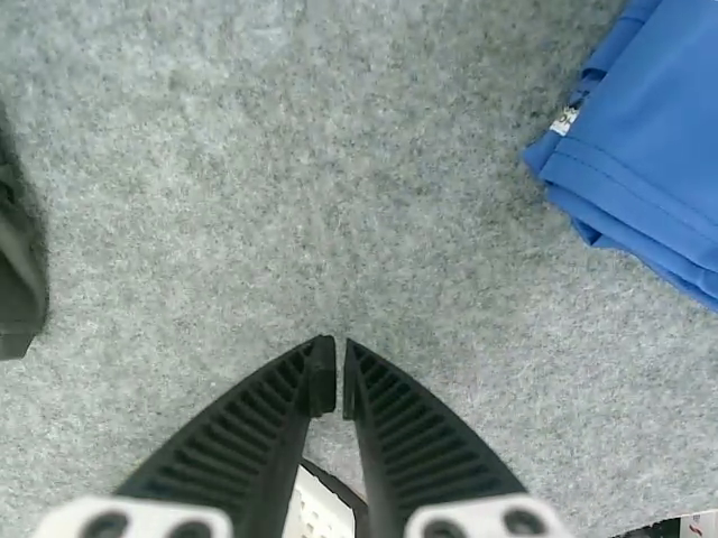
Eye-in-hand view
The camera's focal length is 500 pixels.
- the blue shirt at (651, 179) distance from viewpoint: 187mm
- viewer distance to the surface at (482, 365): 246mm
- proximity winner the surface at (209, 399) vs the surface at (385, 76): The surface at (385, 76)
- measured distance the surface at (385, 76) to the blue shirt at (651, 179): 107mm
